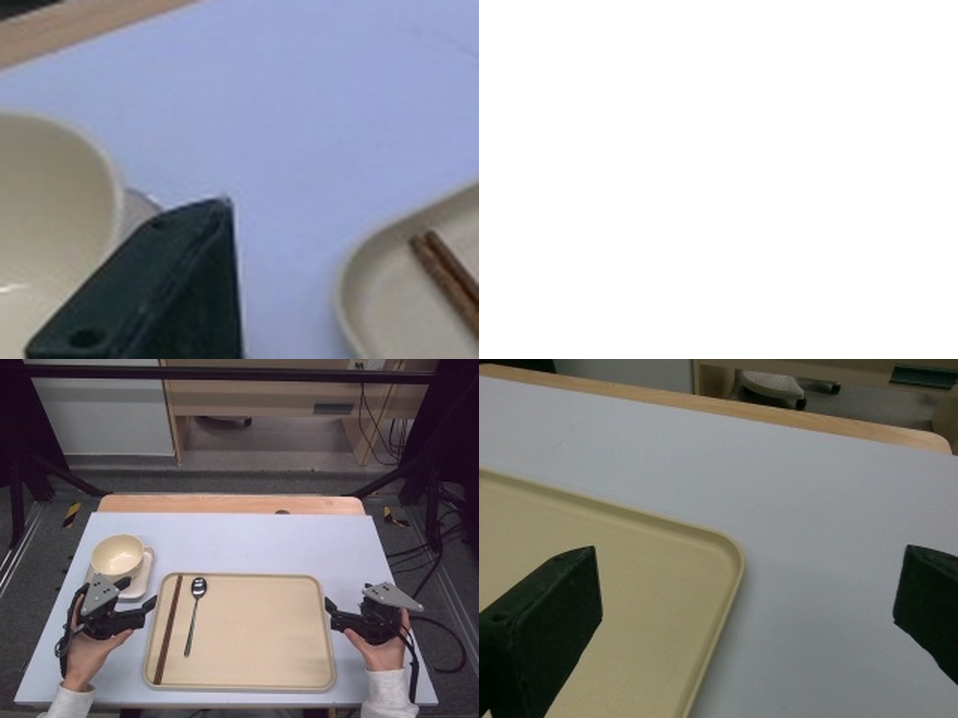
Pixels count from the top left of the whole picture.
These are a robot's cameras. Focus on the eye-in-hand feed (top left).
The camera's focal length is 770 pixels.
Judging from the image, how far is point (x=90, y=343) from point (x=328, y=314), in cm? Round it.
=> Around 18 cm
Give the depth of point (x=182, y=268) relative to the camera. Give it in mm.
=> Around 88 mm
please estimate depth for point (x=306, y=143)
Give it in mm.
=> Around 313 mm
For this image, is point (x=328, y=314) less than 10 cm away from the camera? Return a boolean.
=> False
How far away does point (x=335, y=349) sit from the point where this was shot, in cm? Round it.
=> Around 23 cm
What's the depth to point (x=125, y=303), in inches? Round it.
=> Around 3 in
